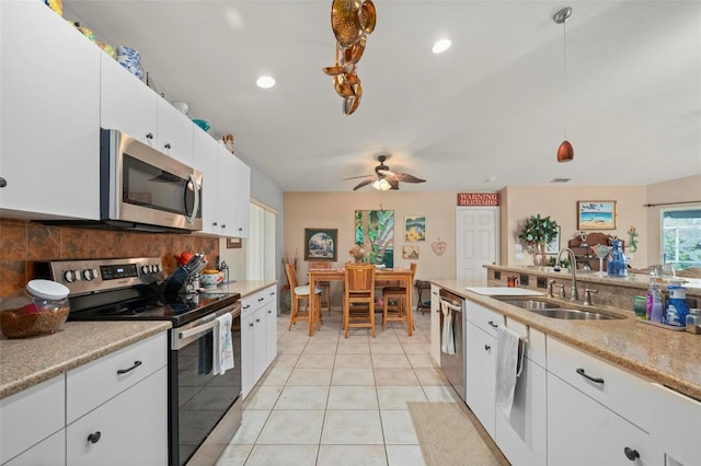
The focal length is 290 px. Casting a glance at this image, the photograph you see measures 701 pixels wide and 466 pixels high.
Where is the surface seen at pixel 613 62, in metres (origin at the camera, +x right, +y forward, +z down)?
(2.10, 2.30, -1.36)

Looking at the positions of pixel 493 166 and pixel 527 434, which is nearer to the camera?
pixel 527 434

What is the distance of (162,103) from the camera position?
1702 mm

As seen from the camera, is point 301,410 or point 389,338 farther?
point 389,338

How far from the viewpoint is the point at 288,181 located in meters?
5.11

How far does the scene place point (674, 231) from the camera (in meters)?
5.20

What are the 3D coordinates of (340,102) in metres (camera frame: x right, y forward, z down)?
(-0.10, 2.67, -1.21)

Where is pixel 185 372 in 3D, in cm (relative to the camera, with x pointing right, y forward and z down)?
(-76, 133, 64)

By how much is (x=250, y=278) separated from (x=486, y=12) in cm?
397

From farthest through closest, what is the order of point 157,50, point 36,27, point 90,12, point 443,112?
point 443,112 > point 157,50 > point 90,12 > point 36,27

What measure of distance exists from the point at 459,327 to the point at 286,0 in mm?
2415

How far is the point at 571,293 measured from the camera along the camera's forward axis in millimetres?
1941

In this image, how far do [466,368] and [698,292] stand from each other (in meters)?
1.32

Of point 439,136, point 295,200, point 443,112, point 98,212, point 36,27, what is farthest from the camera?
point 295,200

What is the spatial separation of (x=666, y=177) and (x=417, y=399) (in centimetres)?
618

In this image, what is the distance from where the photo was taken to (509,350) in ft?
4.81

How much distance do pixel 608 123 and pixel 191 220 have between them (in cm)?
440

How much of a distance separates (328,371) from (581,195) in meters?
5.77

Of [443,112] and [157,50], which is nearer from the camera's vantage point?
[157,50]

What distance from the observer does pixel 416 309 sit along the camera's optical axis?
563cm

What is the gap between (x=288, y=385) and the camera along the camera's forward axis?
2.53 meters

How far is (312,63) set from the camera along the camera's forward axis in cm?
212

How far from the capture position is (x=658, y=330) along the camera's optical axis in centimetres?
119
